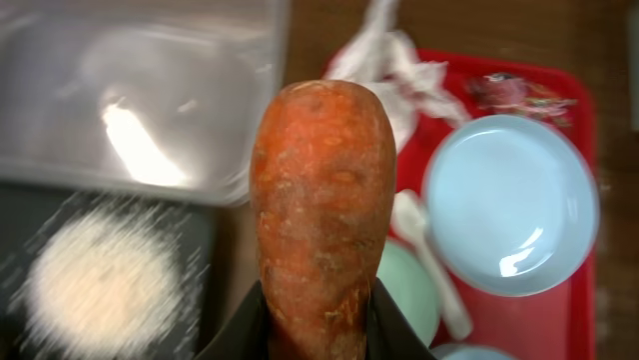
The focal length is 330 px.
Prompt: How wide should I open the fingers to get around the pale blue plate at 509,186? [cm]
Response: I'd estimate 17.5 centimeters.

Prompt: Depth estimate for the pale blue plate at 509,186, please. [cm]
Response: The pale blue plate at 509,186 sits about 35.0 centimeters away.

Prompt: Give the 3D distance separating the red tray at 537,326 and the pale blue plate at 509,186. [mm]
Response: Close to 149 millimeters.

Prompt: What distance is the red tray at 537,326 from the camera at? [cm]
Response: It's 33.6 centimeters away.

